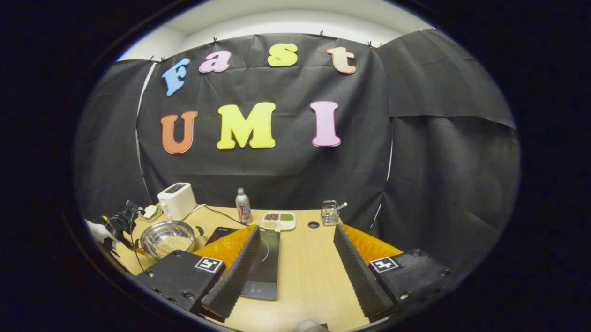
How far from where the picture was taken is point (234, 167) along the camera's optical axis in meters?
0.836

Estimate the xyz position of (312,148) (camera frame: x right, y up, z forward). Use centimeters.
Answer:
(9.7, 11.3, 83.5)

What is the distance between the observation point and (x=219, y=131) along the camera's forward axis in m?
0.783

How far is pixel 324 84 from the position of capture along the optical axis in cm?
75.7

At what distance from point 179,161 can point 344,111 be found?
3.603ft

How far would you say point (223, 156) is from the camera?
81.6 cm

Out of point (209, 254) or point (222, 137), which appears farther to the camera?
point (222, 137)

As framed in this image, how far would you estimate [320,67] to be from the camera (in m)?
0.724

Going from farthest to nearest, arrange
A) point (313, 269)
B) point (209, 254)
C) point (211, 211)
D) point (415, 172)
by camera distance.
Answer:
point (211, 211), point (415, 172), point (313, 269), point (209, 254)

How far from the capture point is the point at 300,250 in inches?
19.07

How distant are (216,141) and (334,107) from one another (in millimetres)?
718

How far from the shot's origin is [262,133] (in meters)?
0.810

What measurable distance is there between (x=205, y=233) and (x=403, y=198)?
3.480 feet

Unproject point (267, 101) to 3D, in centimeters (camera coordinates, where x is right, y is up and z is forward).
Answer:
(-15.6, 41.4, 77.7)

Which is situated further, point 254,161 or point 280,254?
point 254,161

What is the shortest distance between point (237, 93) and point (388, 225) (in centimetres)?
134.5

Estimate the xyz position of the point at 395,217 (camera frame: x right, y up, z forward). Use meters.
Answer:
(0.629, -0.361, 0.738)

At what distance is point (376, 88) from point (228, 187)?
1172 millimetres

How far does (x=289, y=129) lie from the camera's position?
2.662 feet

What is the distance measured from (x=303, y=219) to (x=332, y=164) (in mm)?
391

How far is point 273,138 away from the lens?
0.820 metres

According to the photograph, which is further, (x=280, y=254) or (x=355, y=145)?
(x=355, y=145)

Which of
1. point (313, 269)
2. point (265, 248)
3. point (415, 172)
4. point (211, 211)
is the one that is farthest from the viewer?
point (211, 211)
